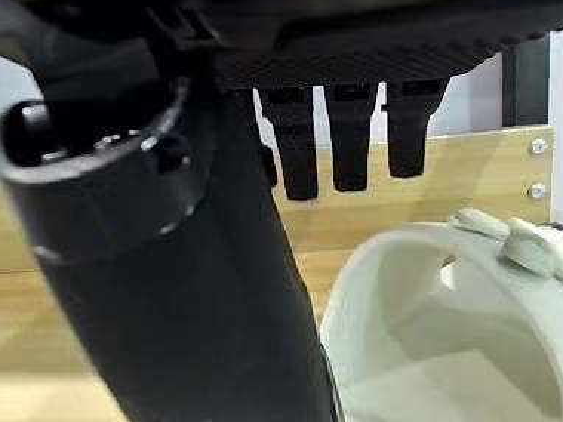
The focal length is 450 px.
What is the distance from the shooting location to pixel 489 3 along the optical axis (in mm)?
58

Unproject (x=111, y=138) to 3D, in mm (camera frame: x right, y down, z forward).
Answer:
(-23, -10, 61)

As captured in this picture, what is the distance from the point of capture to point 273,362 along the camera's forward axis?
7.4cm

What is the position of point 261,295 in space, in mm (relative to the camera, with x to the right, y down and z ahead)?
(-3, 13, 70)

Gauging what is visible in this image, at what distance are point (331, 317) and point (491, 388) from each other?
0.06m

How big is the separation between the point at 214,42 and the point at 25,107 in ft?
0.09

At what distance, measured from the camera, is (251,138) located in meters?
0.07

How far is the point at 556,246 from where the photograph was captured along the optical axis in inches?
4.41

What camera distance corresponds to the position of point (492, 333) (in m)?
0.15

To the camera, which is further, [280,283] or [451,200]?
[451,200]

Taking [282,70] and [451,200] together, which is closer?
[282,70]

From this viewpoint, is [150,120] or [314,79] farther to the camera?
[314,79]

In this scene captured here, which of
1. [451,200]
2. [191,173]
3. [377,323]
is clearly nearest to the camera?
[191,173]

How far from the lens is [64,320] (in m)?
0.32

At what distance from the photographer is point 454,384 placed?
14.9cm

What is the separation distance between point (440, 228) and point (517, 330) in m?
0.04

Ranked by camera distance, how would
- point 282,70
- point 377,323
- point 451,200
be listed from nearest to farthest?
point 282,70, point 377,323, point 451,200

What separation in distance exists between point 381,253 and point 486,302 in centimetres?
3.9

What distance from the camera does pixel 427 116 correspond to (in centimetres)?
12.9

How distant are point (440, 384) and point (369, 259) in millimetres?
47

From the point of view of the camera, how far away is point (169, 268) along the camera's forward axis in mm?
62

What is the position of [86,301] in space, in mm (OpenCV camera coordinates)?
(-26, 12, 62)
